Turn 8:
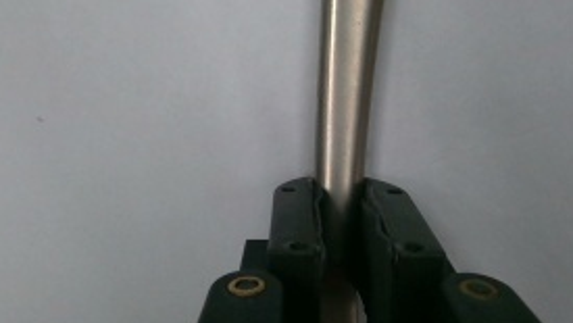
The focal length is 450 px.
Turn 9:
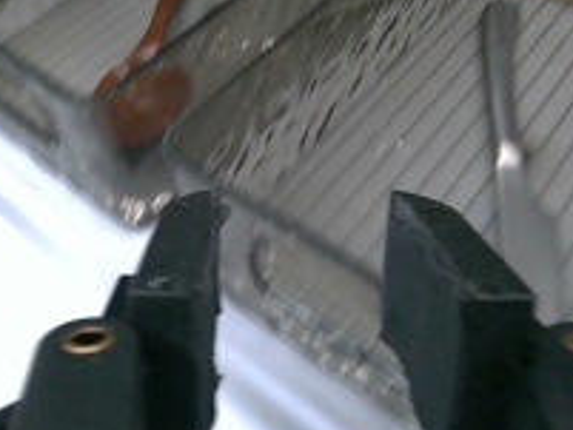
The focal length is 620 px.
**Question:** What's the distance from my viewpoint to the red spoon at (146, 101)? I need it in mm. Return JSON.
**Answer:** {"estimate_mm": 209}

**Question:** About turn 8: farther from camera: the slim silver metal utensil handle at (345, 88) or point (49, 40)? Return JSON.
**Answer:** {"estimate": "point (49, 40)"}

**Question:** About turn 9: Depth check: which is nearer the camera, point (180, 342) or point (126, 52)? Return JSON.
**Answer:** {"estimate": "point (180, 342)"}

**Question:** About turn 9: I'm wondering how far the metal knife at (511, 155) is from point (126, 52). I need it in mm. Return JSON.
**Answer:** {"estimate_mm": 193}

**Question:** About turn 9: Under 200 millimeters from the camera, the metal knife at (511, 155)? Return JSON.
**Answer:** {"estimate": false}

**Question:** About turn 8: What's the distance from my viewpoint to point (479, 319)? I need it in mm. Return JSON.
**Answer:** {"estimate_mm": 59}

